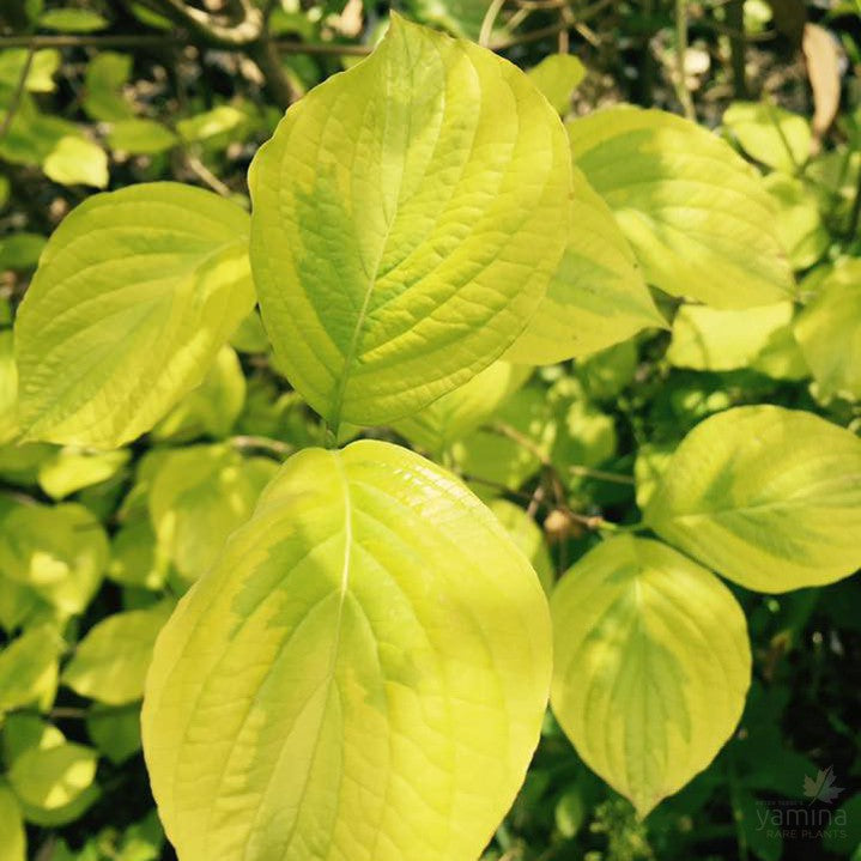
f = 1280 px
Hey, how wide's the large oval leaf located at (408, 223) in cm? Answer: approximately 7.1 cm
How far away does the large oval leaf located at (408, 223) sit from the point where this was shot in cm? Answer: approximately 28.9 cm
